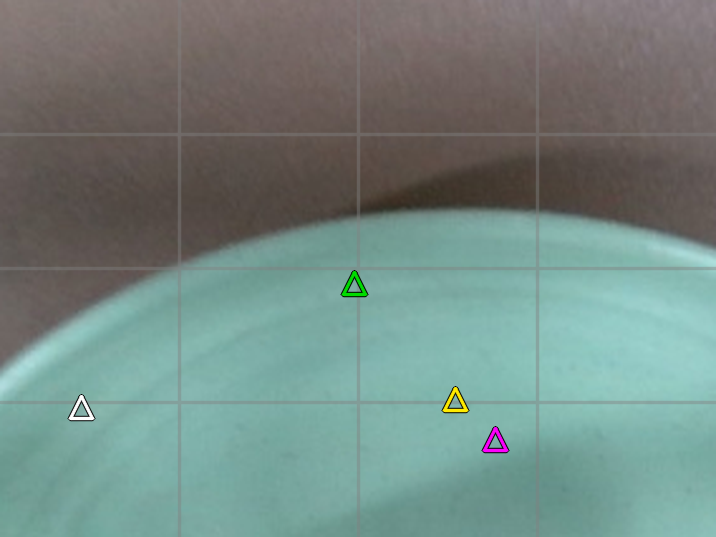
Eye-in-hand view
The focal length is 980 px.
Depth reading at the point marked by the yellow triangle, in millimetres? Estimated at 149 millimetres.
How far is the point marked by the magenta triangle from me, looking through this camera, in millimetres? Estimated at 150 millimetres.
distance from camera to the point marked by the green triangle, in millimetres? Depth: 139 millimetres.
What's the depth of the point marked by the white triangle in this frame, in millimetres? That's 147 millimetres.
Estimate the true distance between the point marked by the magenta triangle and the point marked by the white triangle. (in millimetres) approx 61 millimetres
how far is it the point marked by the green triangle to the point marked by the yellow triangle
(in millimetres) About 25 millimetres.
